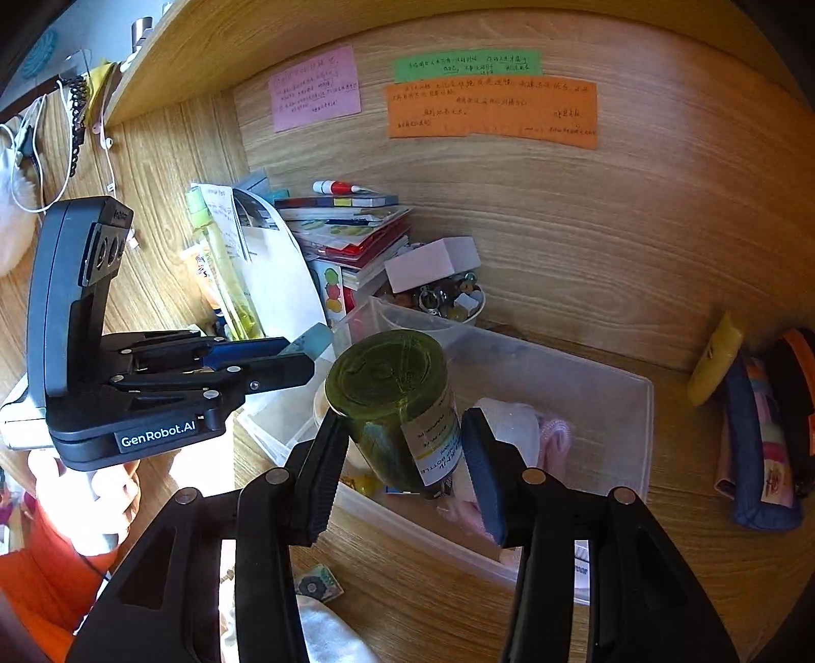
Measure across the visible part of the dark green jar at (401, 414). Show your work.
True span ≈ 3.7 cm
Endpoints: (348, 426), (453, 404)
Span in pixels = sqrt((453 - 348)^2 + (426 - 404)^2) = 107 px
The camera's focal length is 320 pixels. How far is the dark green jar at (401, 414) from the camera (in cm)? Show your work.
Depth = focal length * true span / span in pixels = 320 * 3.7 / 107 = 11.1 cm
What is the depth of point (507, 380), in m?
0.258
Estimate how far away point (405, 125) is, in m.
0.271
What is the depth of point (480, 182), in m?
0.276
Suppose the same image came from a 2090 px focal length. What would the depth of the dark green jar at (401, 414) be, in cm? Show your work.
Depth = focal length * true span / span in pixels = 2090 * 3.7 / 107 = 72.3 cm
